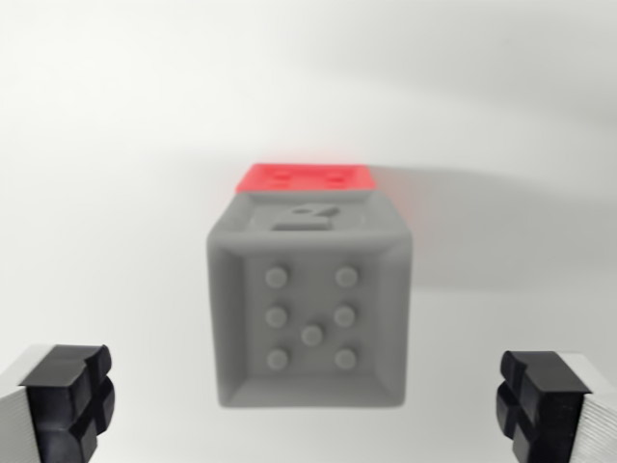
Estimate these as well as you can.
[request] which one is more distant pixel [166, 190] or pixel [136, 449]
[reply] Farther: pixel [136, 449]
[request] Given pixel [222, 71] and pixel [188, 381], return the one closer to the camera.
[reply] Pixel [222, 71] sits closer.
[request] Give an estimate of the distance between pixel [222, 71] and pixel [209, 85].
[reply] 0.8 cm or so.
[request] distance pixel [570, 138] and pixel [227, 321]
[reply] My estimate is 18.2 cm.
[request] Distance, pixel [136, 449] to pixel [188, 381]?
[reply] It's about 5.4 cm.
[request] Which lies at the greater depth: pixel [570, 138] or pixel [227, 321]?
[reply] The more distant is pixel [570, 138].
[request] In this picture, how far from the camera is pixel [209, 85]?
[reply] That's 22.0 cm.
